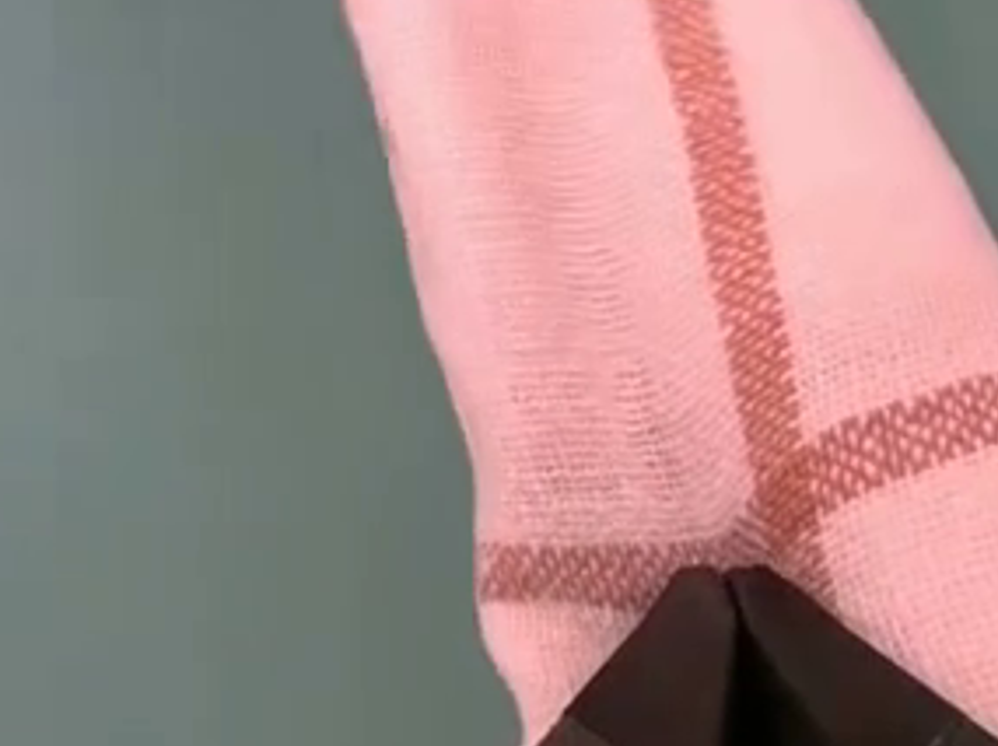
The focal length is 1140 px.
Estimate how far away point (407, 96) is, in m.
0.12
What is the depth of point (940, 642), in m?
0.10
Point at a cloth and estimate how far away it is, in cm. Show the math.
Position in the image: (758, 387)
Edge pixels: (479, 481), (982, 220)
Apparent size = sqrt((982 - 479)^2 + (481 - 220)^2) = 567 px
Actual size ≈ 5.5 cm
Distance from the camera = focal length * actual size / apparent size = 1140 * 5.5 / 567 = 11.1 cm
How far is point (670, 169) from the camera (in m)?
0.11
